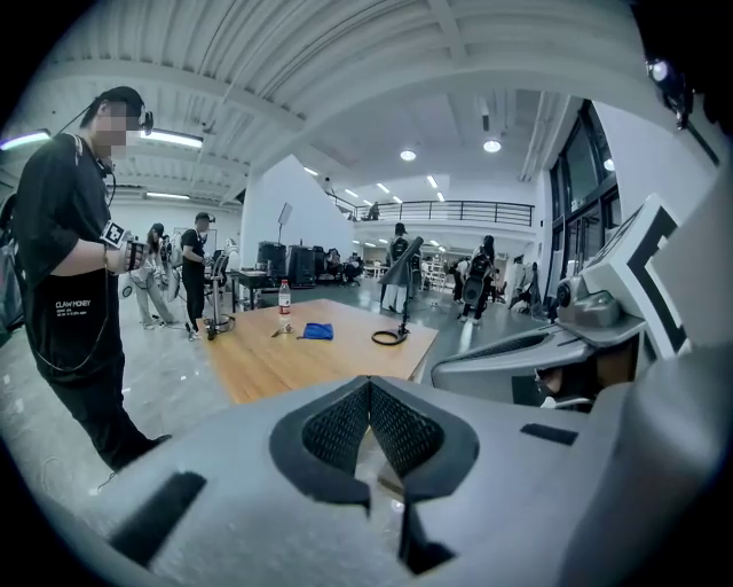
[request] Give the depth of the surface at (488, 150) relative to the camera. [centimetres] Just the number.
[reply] 365.5
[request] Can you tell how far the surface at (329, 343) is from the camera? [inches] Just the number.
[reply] 29.6
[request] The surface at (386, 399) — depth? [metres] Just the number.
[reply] 0.087
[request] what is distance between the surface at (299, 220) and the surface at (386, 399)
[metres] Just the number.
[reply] 4.835
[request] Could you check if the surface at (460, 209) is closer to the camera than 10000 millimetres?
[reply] Yes.
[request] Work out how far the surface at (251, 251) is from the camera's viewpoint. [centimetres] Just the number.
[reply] 312.5
